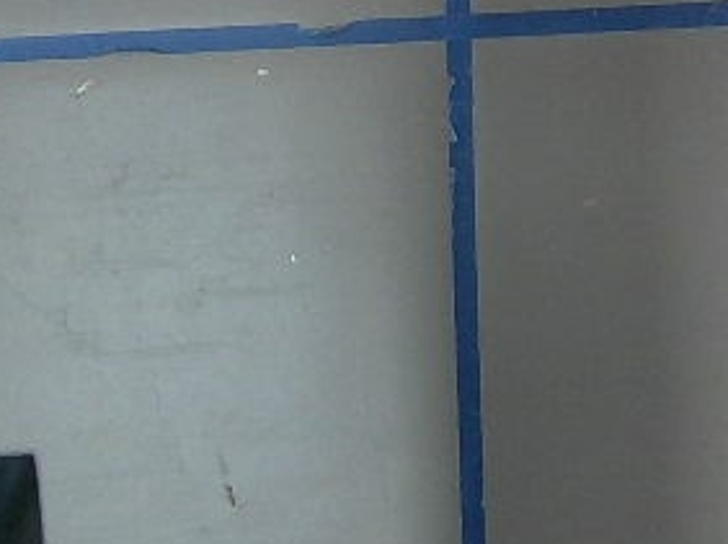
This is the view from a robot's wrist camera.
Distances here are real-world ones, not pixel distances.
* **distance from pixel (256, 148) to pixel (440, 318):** 4 inches
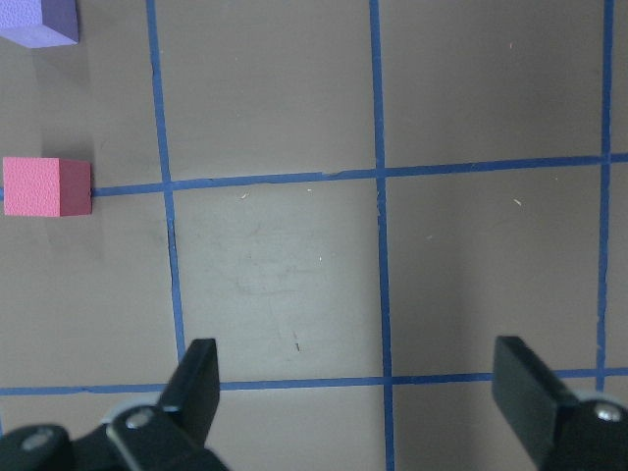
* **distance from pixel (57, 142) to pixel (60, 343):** 9 inches
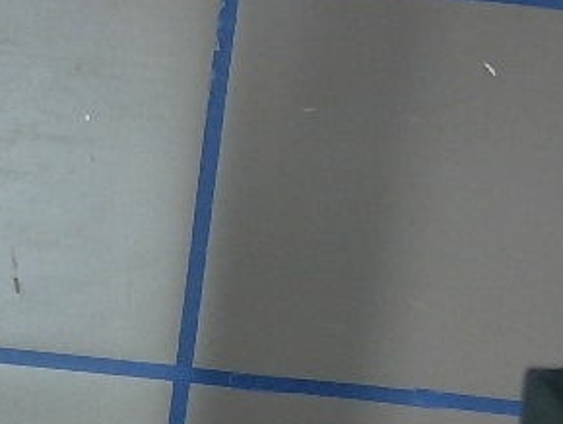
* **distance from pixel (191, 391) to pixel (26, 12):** 9 inches
